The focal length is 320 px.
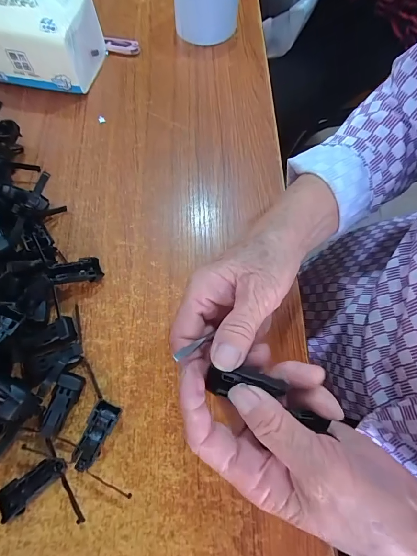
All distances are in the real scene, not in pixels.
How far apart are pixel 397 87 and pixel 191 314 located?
0.824 feet

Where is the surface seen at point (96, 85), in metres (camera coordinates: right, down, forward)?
(-0.145, -0.248, 0.399)

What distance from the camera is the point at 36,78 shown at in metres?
0.369

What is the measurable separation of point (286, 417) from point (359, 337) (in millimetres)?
166

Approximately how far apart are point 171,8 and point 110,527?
2.002ft

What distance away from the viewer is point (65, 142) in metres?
0.356

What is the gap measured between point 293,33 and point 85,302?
609 mm

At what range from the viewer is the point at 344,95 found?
0.634m

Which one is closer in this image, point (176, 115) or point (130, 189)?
point (130, 189)

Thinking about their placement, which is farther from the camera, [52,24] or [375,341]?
[52,24]

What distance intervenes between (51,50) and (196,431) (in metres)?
0.401

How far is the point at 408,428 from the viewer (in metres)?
0.257

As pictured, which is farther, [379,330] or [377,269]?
[377,269]

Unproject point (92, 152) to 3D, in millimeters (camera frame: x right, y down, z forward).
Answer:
(-134, -144, 356)

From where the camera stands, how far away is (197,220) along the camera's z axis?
331mm

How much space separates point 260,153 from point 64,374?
303 millimetres

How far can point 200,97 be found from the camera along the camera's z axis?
39.3cm

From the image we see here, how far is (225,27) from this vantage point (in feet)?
1.554

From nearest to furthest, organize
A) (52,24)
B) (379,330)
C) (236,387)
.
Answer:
(236,387) → (379,330) → (52,24)

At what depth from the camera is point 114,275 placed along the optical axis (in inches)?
11.98

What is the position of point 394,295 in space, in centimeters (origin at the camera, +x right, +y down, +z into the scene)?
(15.8, 1.5, 28.4)

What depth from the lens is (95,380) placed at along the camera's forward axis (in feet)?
0.884

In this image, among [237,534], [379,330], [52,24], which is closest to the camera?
[237,534]
